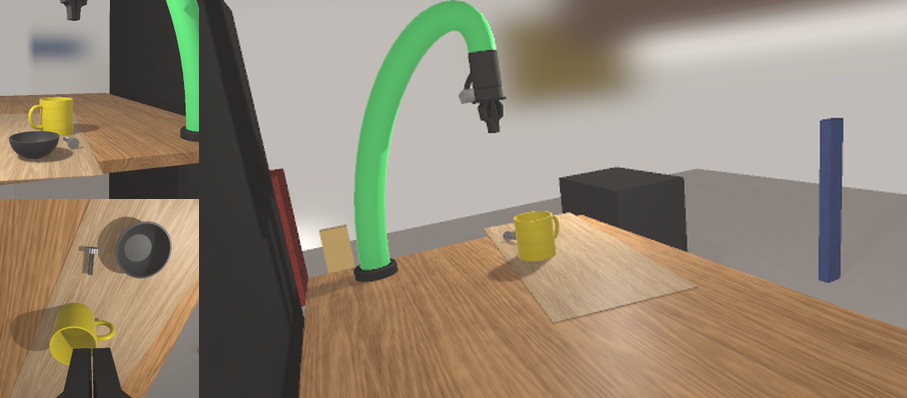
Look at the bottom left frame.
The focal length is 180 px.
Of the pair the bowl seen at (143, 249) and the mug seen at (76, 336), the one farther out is the mug.
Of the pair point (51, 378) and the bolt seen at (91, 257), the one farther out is point (51, 378).
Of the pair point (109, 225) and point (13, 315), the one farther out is point (13, 315).
